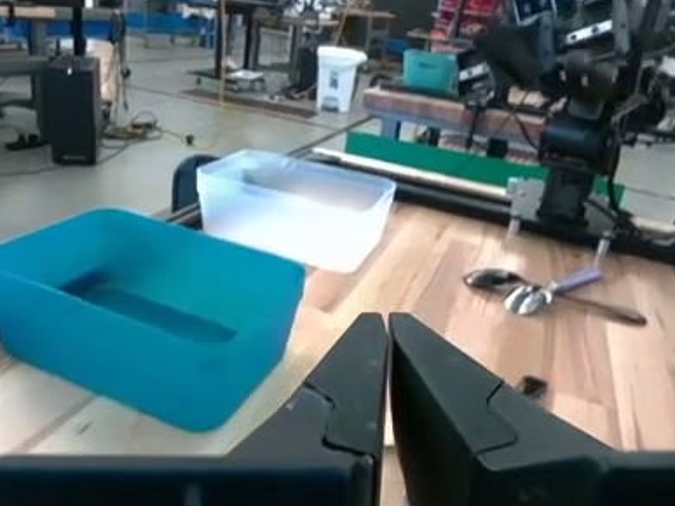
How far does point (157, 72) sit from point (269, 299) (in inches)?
216.40

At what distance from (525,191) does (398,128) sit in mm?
1106

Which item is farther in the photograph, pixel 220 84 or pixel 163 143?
pixel 220 84

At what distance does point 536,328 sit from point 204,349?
1.030ft

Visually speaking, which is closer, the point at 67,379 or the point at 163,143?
the point at 67,379

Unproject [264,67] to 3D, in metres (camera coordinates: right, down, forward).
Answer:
(-0.674, -1.708, 5.161)

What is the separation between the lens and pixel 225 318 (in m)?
0.446

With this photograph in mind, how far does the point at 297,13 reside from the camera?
4.713 m

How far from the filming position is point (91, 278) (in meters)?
0.451

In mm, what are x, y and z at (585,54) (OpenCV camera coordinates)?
(232, -186, 524)

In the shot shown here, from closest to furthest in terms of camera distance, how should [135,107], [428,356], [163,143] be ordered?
[428,356], [163,143], [135,107]

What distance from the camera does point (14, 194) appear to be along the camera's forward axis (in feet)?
9.221

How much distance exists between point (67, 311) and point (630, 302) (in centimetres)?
51.2

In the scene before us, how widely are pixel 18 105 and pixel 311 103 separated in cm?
230.6

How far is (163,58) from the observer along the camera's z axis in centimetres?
556.0

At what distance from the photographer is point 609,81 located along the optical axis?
1.932 ft

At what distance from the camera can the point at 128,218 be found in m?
0.448

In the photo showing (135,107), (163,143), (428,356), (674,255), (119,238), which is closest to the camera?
(428,356)

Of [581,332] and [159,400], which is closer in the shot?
[159,400]

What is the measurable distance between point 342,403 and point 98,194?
123.95 inches

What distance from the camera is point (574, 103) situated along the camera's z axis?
634 mm

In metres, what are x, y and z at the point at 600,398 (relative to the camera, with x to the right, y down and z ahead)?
(0.193, 0.107, 0.414)

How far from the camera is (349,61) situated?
4667mm
